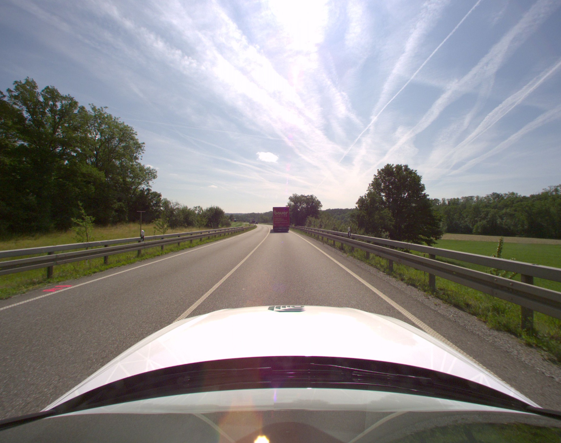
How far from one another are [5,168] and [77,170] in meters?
13.8

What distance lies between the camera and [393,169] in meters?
55.9

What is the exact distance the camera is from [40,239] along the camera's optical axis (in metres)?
26.5

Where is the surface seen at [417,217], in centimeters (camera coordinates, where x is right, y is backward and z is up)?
(3106, -4981, 86)

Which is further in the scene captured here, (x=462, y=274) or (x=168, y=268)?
(x=168, y=268)

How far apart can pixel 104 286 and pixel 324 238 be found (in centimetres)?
1689

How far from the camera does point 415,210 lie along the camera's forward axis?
161 ft

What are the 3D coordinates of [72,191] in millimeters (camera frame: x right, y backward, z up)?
(-30069, -32671, 4372)

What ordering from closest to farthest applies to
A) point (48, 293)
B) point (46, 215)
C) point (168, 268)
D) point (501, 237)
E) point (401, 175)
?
point (48, 293), point (168, 268), point (501, 237), point (46, 215), point (401, 175)

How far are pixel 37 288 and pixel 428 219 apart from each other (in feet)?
194

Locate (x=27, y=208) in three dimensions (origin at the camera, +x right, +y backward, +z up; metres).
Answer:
(-32.04, -28.71, 1.57)

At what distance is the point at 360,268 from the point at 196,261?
605 centimetres

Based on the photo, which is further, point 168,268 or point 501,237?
point 501,237

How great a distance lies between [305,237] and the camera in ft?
69.7

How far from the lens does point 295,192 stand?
6011cm

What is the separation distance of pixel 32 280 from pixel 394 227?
5110 centimetres

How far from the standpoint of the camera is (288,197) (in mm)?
61200

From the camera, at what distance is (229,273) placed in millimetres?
6659

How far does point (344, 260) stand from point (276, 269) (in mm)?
2868

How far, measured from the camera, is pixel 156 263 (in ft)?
28.3

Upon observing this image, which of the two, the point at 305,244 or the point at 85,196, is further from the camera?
the point at 85,196

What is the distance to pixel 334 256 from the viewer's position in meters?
9.47

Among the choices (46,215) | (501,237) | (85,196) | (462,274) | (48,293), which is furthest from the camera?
(85,196)
